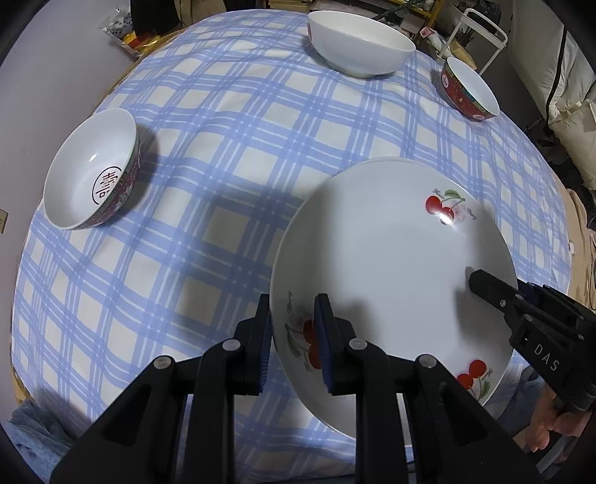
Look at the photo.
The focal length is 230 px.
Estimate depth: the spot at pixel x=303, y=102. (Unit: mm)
~195 mm

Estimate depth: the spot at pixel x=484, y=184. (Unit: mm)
~197 mm

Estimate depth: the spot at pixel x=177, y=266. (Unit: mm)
~152 mm

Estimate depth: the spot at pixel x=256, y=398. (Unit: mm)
~135 mm

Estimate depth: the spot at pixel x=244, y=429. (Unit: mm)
~128 mm

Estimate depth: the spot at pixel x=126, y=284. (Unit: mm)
~142 mm

